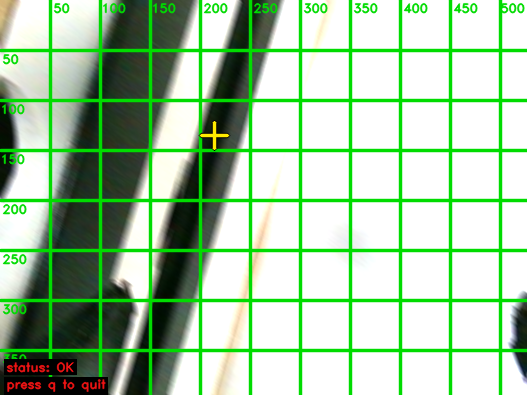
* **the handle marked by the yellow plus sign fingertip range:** 1.7 in.
